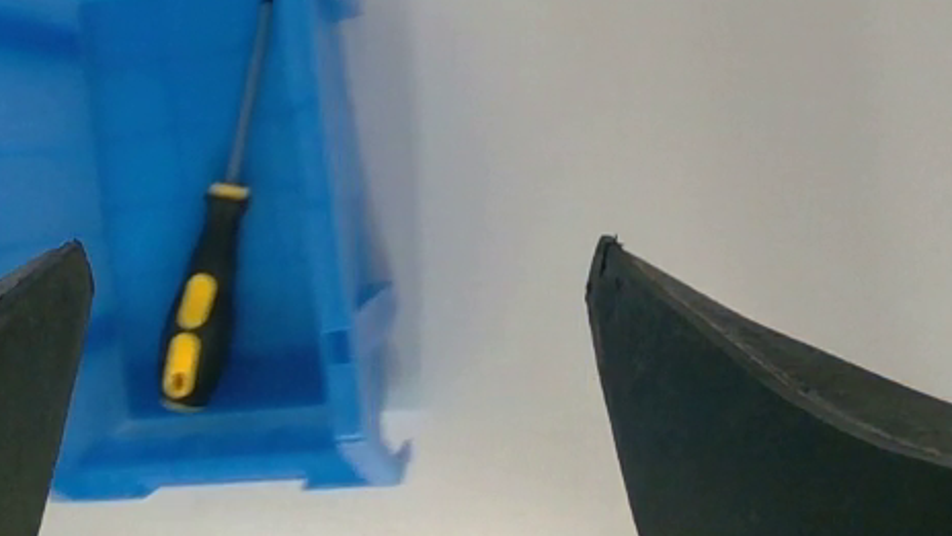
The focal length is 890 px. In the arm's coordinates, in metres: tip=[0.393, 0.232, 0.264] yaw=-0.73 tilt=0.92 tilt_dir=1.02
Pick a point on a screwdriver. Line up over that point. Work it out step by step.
Screwdriver: pixel (202, 319)
Spot straight below the gripper: (469, 209)
Error right in the picture ≈ -0.114 m
Error up in the picture ≈ -0.048 m
Picture right, in the arm's axes = (cos(yaw), sin(yaw)) = (cos(-0.73), sin(-0.73)) = (0.745, -0.667)
Picture up, in the arm's axes = (-sin(yaw), cos(yaw)) = (0.667, 0.745)
Move = error right × picture right + error up × picture up = -0.114 × (0.745, -0.667) + (-0.048) × (0.667, 0.745) = (-0.117, 0.040) m
New position = tip + move = (0.393, 0.232) + (-0.117, 0.040) = (0.276, 0.272) m
Length of the move = √((-0.117)² + 0.040²) = 0.124 m
Lined up to begin with (within 0.02 m)? 0.124 ≥ 0.02, so no
